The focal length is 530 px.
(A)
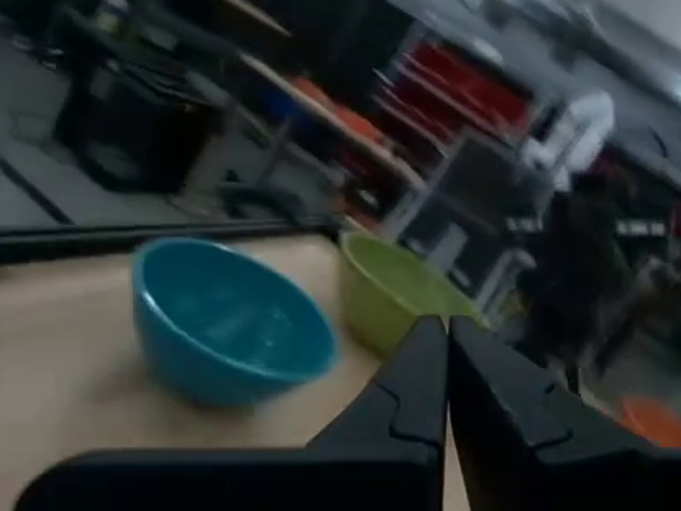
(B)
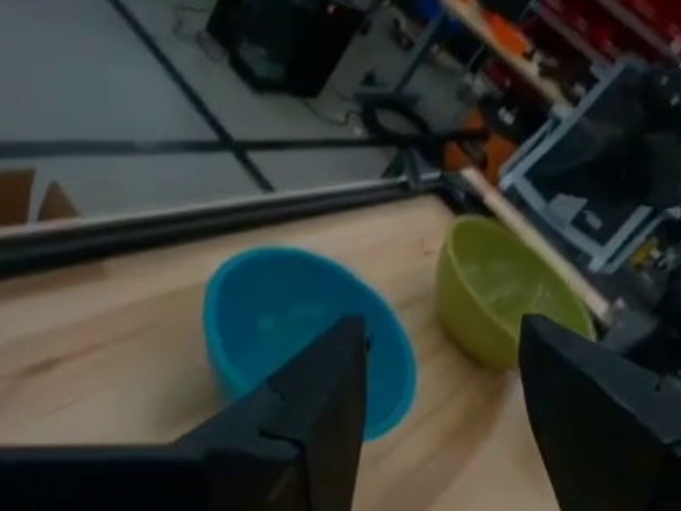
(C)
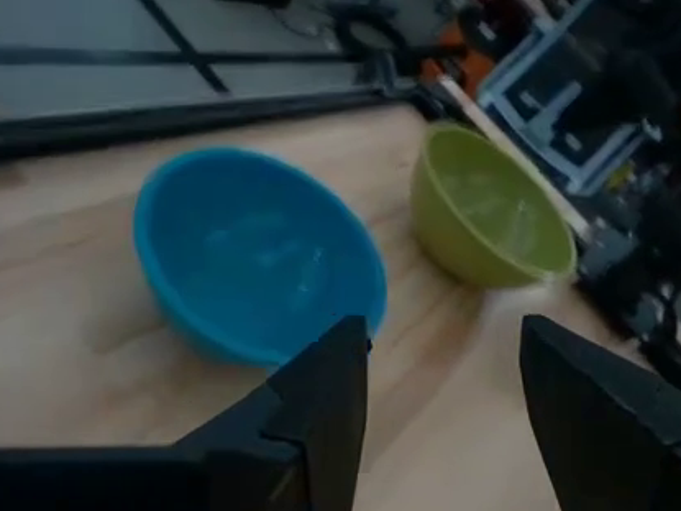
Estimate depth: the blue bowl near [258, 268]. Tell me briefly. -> 1.2 feet or so.
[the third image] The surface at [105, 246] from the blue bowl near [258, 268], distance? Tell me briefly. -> My estimate is 0.3 feet.
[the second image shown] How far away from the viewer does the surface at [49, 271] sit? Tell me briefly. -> Depth: 1.2 feet.
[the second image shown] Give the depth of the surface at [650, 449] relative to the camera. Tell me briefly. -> About 0.2 feet from the camera.
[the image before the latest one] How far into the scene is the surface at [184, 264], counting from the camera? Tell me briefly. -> The camera is 1.4 feet from the surface at [184, 264].
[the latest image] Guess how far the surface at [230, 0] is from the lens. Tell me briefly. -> Close to 8.4 feet.
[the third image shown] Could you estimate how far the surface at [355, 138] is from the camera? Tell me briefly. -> 1.9 feet, roughly.
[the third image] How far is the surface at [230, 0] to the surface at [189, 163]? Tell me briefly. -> Somewhere around 8.4 feet.
